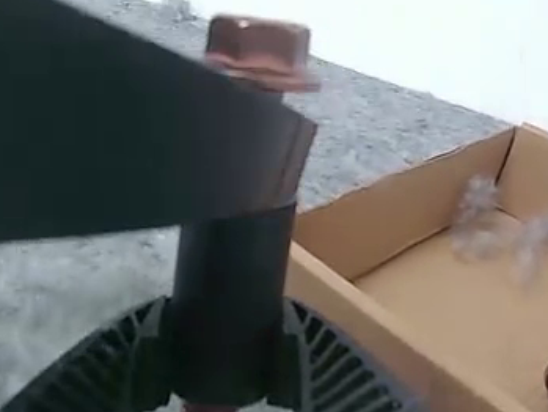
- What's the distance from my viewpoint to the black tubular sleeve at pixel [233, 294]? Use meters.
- ~0.118 meters
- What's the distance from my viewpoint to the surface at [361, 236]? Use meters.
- ~0.264 meters
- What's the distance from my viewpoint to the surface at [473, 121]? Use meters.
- ~0.428 meters
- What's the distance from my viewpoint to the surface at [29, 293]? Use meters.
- ~0.237 meters
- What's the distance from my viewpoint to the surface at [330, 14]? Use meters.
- ~0.465 meters
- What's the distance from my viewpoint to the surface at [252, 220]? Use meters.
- ~0.114 meters
